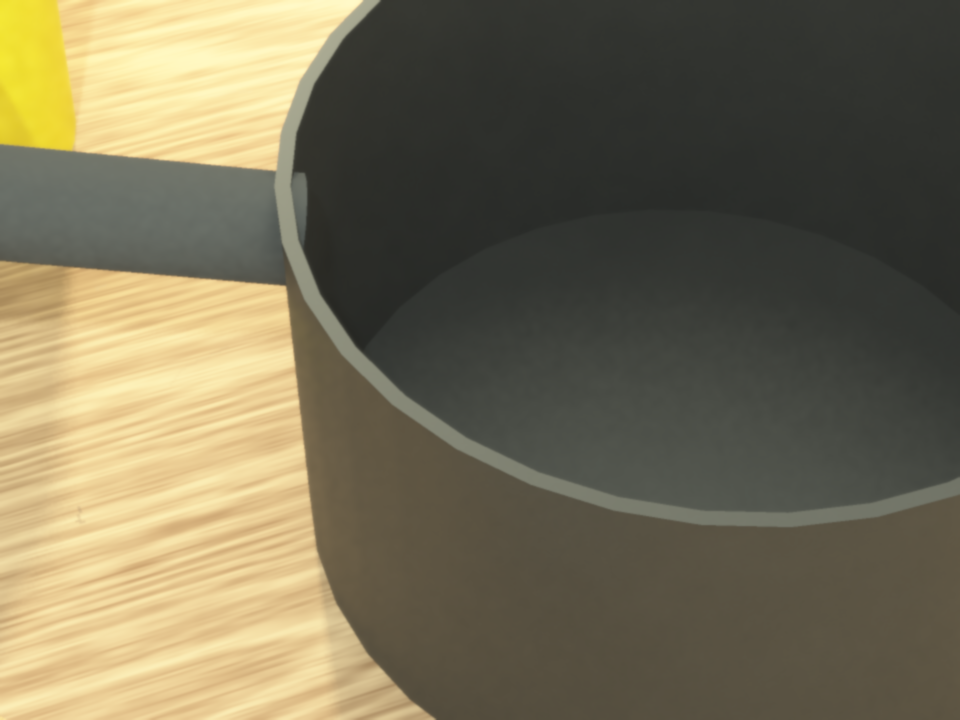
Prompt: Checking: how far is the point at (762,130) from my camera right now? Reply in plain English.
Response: Around 0.56 m.

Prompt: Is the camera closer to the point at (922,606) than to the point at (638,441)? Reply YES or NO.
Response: YES

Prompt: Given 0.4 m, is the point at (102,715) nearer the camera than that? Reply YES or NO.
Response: NO

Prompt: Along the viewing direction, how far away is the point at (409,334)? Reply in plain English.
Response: Estimated at 0.56 m.

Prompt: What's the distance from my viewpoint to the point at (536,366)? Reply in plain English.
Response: 0.55 m, roughly.

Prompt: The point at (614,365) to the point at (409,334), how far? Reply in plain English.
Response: Best guess: 0.05 m.

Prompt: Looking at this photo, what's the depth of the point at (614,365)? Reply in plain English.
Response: About 0.55 m from the camera.

